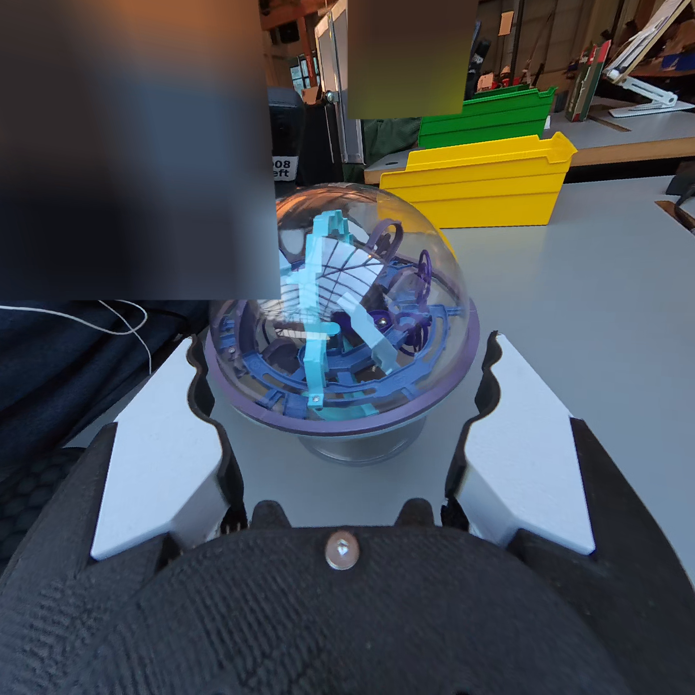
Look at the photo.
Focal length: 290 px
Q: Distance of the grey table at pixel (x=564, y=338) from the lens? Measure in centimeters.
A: 27.4 centimeters.
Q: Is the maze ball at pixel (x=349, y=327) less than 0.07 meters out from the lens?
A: No.
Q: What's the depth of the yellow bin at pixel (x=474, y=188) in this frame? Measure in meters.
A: 0.471 meters.
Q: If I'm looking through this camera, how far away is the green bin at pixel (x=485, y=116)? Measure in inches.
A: 27.4 inches.
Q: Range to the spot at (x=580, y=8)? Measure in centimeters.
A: 446.5 centimeters.
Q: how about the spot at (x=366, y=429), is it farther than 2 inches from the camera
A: Yes.
